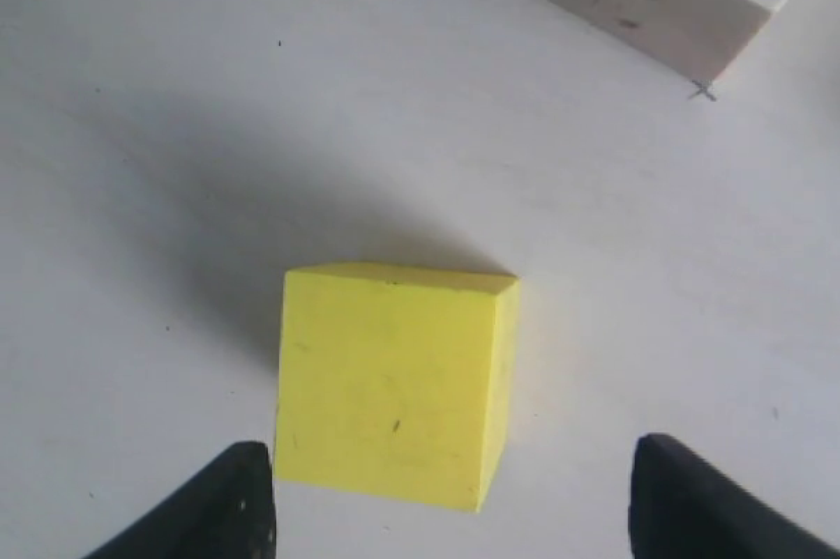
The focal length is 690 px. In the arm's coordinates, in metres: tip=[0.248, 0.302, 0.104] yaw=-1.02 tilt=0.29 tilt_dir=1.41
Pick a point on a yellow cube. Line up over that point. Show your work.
Yellow cube: pixel (398, 353)
Going straight down, the gripper lands at: (500, 385)
Error right in the picture: about -0.027 m
Error up in the picture: about 0.007 m
Picture right, in the arm's axes = (cos(yaw), sin(yaw)) = (cos(-1.02), sin(-1.02)) = (0.523, -0.852)
Picture up, in the arm's axes = (-sin(yaw), cos(yaw)) = (0.852, 0.523)
Move = error right * picture right + error up * picture up = -0.027 * (0.523, -0.852) + 0.007 * (0.852, 0.523) = (-0.008, 0.027) m
Target = tip + move = (0.248, 0.302) + (-0.008, 0.027) = (0.240, 0.329) m
Length of the move = sqrt((-0.008)^2 + 0.027^2) = 0.028 m
Lined up before moving (within 0.02 m)? 0.028 >= 0.02, so no
